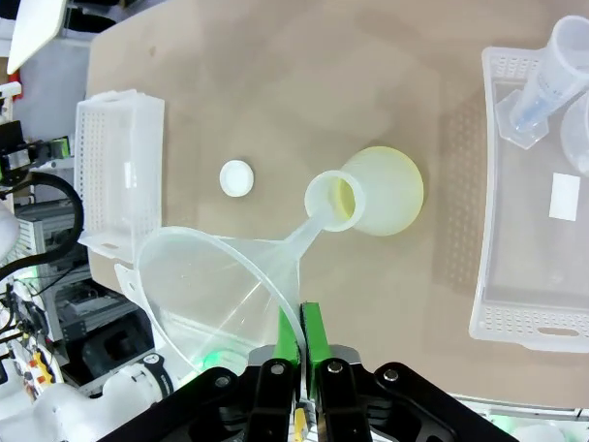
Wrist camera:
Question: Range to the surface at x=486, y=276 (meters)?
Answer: Approx. 0.367 m.

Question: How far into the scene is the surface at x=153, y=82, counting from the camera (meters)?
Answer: Approx. 0.568 m.

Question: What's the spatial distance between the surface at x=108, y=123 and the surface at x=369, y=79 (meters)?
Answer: Approx. 0.528 m.

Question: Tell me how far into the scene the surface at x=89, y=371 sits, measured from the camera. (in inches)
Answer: Approx. 74.7 in.

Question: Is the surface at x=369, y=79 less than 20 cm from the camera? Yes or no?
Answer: No.

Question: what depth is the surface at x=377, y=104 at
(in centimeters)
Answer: Approx. 40.2 cm.

